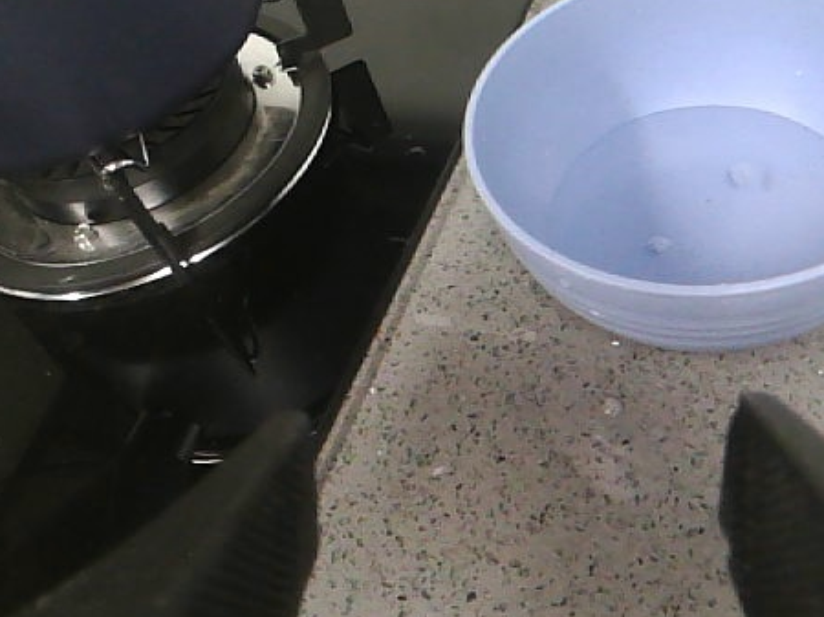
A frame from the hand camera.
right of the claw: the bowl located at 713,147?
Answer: yes
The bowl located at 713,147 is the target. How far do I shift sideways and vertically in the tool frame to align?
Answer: right by 7.5 centimetres; down by 2.1 centimetres
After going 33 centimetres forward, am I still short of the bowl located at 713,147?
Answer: no
